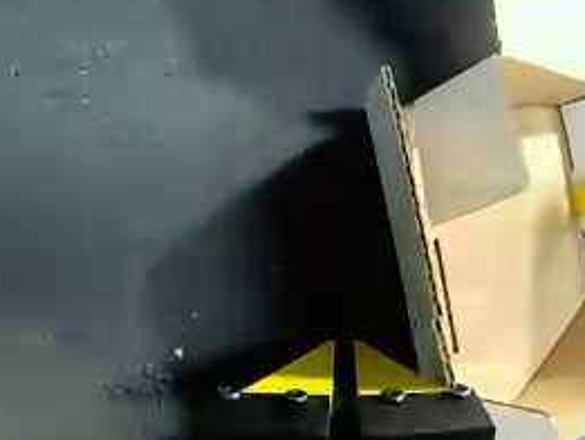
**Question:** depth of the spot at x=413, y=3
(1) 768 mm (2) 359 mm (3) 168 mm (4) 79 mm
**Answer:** (3) 168 mm

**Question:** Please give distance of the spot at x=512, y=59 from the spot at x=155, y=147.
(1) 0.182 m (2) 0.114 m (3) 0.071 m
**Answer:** (2) 0.114 m

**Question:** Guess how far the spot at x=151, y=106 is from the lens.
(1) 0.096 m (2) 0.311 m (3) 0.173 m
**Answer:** (1) 0.096 m

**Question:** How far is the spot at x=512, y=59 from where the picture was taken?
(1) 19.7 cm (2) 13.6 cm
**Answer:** (2) 13.6 cm

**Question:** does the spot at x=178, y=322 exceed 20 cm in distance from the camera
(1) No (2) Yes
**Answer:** (1) No

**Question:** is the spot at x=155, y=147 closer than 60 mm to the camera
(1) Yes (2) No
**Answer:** (2) No

